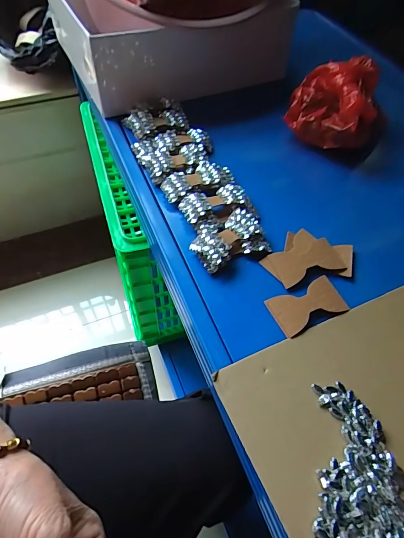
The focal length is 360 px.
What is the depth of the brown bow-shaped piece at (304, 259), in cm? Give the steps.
Edge pixels: (286, 289), (333, 246)
True size ≈ 7.5 cm
Apparent size = √((333 - 286)² + (289 - 246)²) = 64 px
Depth = focal length · true size / apparent size = 360 · 7.5 / 64 = 42.2 cm
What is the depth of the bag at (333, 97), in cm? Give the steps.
Edge pixels: (283, 116), (383, 116)
True size ≈ 15.1 cm
Apparent size = 383 - 283 = 100 px
Depth = focal length · true size / apparent size = 360 · 15.1 / 100 = 54.4 cm
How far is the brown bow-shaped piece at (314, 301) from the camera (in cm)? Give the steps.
Edge pixels: (275, 321), (337, 291)
True size ≈ 7.5 cm
Apparent size = √((337 - 275)² + (321 - 291)²) = 69 px
Depth = focal length · true size / apparent size = 360 · 7.5 / 69 = 39.1 cm
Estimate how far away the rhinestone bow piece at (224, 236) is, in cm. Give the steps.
Edge pixels: (189, 248), (258, 220)
True size ≈ 9.0 cm
Apparent size = √((258 - 189)² + (248 - 220)²) = 74 px
Depth = focal length · true size / apparent size = 360 · 9.0 / 74 = 43.8 cm
